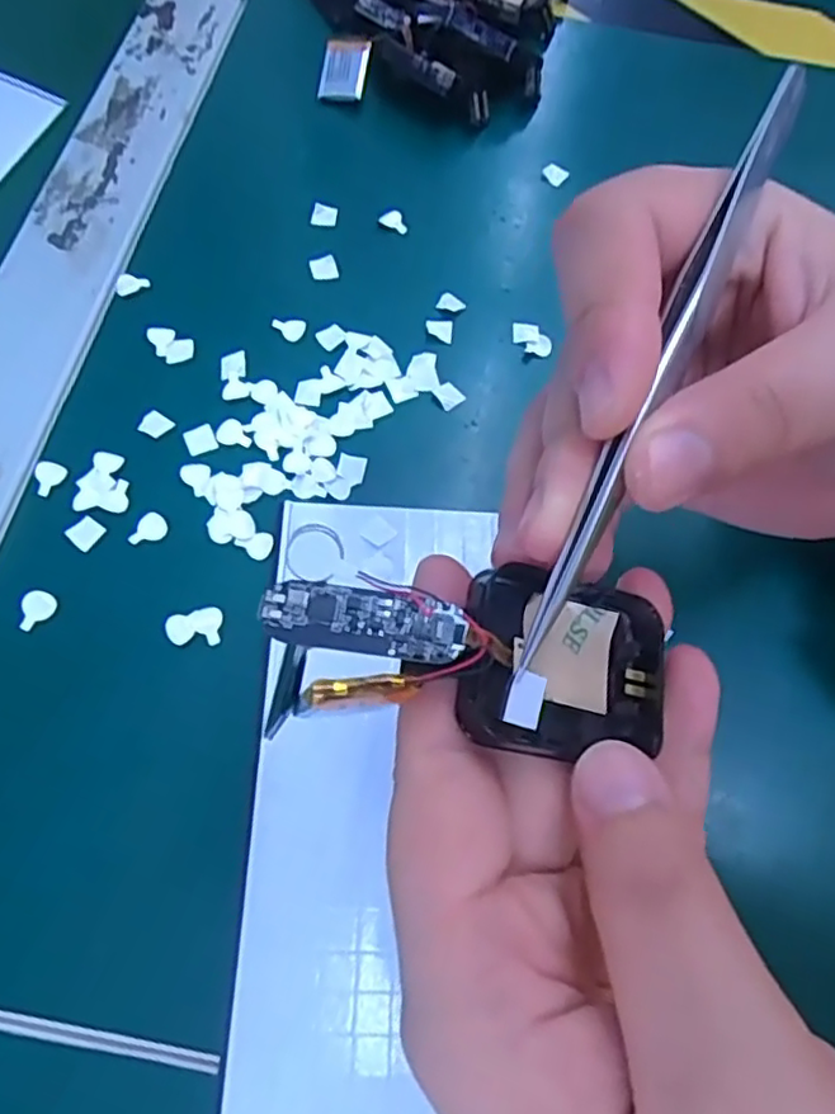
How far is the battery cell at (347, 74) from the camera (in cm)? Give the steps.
Endpoints: (350, 38), (338, 103)
Real size ~ 2.7 cm
Apparent size = sqrt((350 - 338)**2 + (103 - 38)**2) = 66 px
Focal length ~ 760 px
Depth = focal length * real size / apparent size = 760 * 2.7 / 66 = 31.1 cm
